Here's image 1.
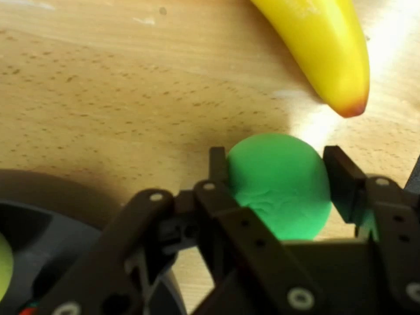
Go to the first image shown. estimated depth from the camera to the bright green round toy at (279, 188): 14.3cm
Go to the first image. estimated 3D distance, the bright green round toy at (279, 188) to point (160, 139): 7.2cm
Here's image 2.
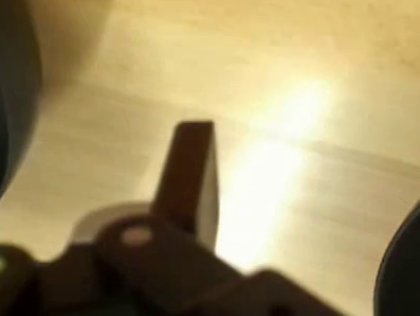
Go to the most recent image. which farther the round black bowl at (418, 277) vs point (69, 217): point (69, 217)
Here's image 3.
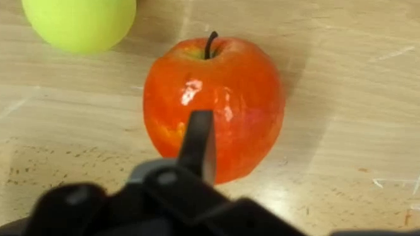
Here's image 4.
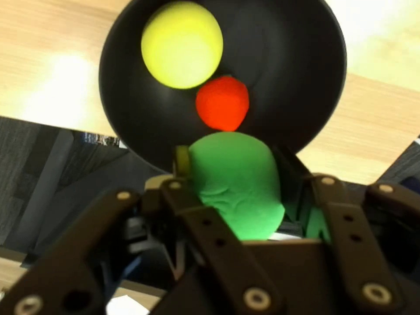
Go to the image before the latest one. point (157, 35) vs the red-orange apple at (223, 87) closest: the red-orange apple at (223, 87)
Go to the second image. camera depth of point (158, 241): 11.6cm
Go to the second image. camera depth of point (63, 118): 40.8cm
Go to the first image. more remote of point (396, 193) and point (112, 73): point (112, 73)
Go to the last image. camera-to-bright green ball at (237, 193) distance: 15.1cm
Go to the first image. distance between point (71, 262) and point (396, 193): 18.3cm
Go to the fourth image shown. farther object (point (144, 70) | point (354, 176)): point (354, 176)
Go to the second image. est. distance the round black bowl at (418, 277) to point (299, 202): 7.4cm
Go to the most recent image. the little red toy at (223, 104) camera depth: 26.0cm
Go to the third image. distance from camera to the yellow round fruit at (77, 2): 25.3cm
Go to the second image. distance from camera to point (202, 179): 13.8cm
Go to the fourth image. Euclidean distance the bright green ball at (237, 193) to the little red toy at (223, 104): 12.5cm
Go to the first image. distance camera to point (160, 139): 17.9cm
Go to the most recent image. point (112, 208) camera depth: 11.1cm
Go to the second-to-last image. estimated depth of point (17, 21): 33.8cm
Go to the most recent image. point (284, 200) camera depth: 15.7cm
